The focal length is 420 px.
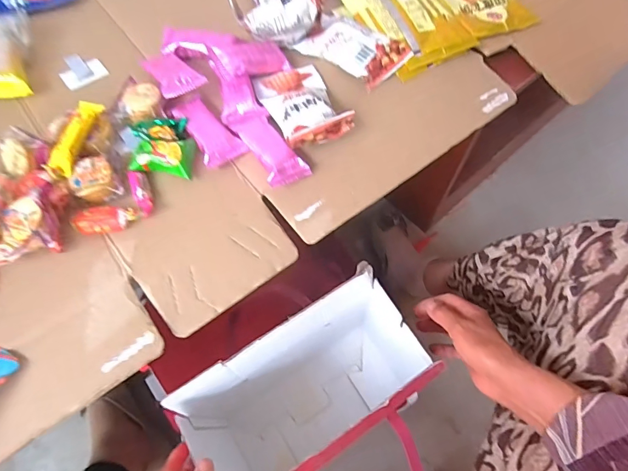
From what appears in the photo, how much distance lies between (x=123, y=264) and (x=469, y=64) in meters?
0.45

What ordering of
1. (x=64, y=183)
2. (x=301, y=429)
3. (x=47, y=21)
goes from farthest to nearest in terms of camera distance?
1. (x=301, y=429)
2. (x=47, y=21)
3. (x=64, y=183)

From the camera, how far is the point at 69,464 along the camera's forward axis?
75.2 centimetres

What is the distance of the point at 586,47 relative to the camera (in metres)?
0.54

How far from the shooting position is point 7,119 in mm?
459

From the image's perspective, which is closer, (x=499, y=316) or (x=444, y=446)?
(x=499, y=316)

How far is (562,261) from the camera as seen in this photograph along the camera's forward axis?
0.46m

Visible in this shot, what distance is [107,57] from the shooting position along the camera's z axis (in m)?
0.51

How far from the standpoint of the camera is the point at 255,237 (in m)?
0.41

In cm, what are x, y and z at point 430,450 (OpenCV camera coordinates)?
(21.8, 40.0, 77.2)

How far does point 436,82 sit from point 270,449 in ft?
1.83

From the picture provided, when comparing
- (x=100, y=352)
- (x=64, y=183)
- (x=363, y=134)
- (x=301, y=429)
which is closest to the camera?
(x=100, y=352)

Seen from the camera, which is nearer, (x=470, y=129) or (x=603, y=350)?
(x=603, y=350)

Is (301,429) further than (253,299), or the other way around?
(301,429)

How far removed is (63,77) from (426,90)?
0.42 meters

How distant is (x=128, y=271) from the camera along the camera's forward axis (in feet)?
1.26

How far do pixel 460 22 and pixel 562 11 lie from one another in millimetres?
191

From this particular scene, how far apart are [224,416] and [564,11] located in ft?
2.55

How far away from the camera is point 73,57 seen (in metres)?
0.50

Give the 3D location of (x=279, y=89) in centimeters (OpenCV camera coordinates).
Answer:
(-3.8, -16.7, 47.6)

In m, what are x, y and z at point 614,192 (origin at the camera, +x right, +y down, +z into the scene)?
(0.735, -0.105, 0.985)

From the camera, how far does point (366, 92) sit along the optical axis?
478 millimetres

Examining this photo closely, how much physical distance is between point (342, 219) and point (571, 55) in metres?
0.41
